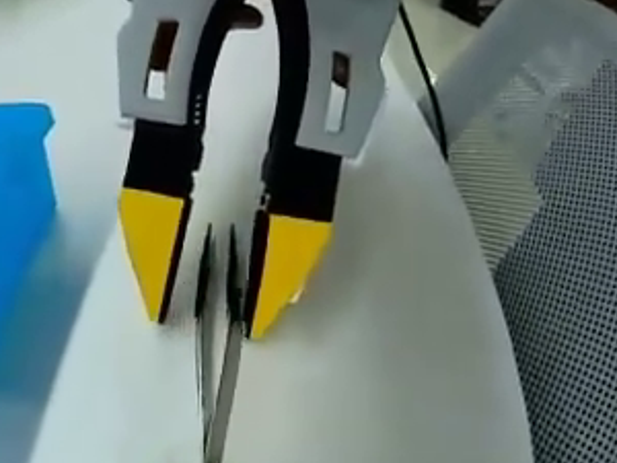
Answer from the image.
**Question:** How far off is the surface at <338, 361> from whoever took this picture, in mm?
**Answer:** 157 millimeters

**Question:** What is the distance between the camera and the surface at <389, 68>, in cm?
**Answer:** 39.6 centimeters

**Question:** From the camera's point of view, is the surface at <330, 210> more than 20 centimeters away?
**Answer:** No

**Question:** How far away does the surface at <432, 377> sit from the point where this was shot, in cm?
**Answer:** 16.1 centimeters

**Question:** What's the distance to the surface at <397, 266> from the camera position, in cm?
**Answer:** 20.1 centimeters

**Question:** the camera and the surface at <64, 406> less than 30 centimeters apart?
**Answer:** Yes

